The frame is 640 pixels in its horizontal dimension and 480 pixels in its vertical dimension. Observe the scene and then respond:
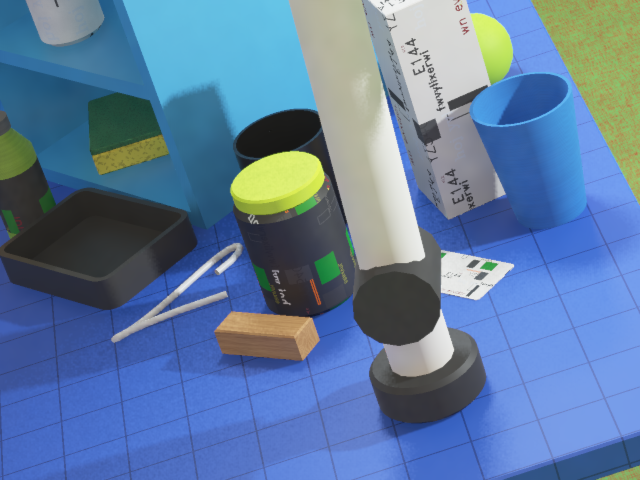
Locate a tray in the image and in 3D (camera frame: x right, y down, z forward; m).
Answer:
(98, 247), at (-0.209, 0.007, 2.354)

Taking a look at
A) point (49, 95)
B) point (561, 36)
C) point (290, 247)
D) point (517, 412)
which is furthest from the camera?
point (561, 36)

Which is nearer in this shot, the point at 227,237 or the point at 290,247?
the point at 290,247

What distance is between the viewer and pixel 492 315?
6.771 feet

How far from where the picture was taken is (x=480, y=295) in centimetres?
209.4

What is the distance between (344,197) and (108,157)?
0.599m

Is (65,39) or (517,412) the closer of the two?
(517,412)

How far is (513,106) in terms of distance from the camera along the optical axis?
2.172 meters

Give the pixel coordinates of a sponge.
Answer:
(123, 132)

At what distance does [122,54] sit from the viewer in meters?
2.338

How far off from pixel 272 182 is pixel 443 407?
0.275 metres

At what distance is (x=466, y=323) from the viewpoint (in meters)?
2.065

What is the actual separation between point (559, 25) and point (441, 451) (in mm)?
2071

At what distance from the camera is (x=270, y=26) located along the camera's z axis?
7.650 feet

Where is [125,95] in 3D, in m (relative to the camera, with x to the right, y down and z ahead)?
(-0.196, -0.146, 2.520)

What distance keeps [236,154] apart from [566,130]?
1.014 feet

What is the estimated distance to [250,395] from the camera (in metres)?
2.067

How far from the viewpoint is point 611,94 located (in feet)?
12.059

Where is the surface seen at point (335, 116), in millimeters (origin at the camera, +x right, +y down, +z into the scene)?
(11, -91, 1841)
